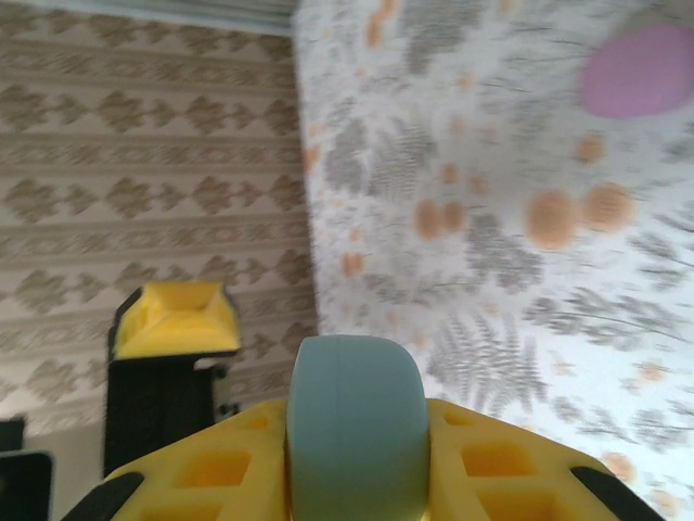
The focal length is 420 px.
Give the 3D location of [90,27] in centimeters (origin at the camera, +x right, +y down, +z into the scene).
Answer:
(-41.9, -37.4, 67.5)

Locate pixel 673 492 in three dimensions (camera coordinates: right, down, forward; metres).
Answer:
(0.181, 0.129, 0.234)

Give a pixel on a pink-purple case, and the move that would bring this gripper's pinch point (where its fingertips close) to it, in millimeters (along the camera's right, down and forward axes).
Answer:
[640, 71], offset (142, -128, 113)

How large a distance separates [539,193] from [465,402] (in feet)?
0.681

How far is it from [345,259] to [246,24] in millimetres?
486

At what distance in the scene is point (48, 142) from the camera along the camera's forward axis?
0.655m

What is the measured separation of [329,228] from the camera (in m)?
0.675

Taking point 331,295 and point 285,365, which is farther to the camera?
point 285,365

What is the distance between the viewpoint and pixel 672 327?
0.742 ft

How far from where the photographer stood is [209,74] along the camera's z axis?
2.463 feet

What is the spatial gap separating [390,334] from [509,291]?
21.0 cm

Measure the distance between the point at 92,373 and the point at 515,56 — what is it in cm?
74.1

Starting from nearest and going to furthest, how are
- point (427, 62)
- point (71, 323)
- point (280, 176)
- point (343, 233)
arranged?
point (427, 62)
point (343, 233)
point (71, 323)
point (280, 176)

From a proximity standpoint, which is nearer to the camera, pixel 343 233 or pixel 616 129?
pixel 616 129

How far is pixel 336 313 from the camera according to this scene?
2.228ft

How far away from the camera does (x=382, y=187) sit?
1.656 ft

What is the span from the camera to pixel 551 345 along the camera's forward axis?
30.1 cm

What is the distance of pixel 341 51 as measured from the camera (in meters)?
0.574
